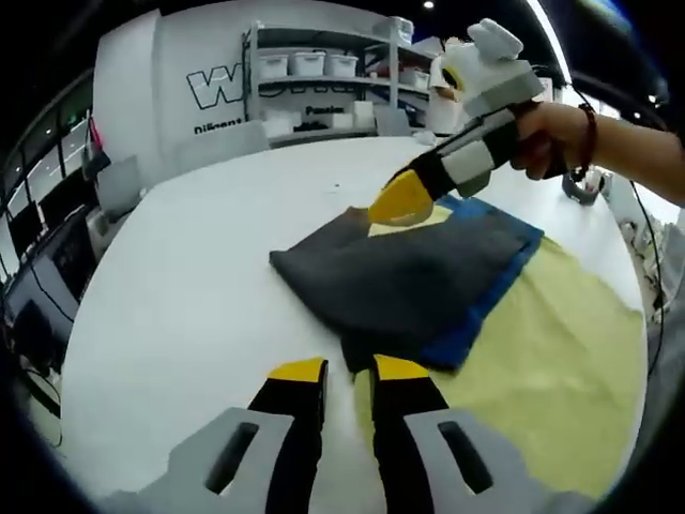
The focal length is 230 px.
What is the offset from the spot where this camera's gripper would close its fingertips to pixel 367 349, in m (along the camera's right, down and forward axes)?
(0.015, 0.007, 0.008)

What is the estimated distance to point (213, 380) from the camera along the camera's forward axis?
0.114 metres

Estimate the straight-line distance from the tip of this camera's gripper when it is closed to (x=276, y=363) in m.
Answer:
0.047

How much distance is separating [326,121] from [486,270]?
2.437m

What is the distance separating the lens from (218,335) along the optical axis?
0.144 meters

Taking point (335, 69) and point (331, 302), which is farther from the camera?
point (335, 69)

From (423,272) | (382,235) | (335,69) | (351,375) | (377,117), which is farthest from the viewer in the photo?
(377,117)

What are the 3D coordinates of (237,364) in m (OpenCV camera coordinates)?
(-0.074, 0.072, 0.127)

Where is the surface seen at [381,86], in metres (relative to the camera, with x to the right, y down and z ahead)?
(0.444, -2.241, 2.345)

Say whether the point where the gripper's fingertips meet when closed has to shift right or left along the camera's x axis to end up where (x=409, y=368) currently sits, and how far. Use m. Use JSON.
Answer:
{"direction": "right", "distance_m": 0.031}

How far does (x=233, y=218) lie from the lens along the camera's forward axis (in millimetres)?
300

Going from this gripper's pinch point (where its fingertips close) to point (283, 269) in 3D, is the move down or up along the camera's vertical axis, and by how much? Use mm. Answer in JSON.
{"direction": "up", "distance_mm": 40}

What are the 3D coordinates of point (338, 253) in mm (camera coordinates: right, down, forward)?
(-8, -3, 214)

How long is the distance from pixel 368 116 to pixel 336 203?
2276 millimetres

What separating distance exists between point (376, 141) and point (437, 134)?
0.731 m

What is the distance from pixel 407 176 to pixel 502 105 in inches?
3.69

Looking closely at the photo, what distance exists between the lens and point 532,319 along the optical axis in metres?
0.142

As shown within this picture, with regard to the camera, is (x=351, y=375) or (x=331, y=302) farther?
(x=331, y=302)

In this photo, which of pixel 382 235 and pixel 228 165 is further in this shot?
pixel 228 165

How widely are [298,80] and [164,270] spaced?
208.5 cm

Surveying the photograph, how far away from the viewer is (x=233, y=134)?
788mm

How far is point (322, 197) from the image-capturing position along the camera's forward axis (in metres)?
0.345

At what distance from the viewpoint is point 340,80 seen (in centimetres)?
168.7

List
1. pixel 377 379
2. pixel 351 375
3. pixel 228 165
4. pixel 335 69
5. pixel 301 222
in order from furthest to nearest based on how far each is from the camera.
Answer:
pixel 335 69 > pixel 228 165 > pixel 301 222 > pixel 351 375 > pixel 377 379

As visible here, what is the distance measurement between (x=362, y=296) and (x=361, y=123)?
240.6 cm

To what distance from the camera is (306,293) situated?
16.7cm

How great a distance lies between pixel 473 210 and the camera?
11.69 inches
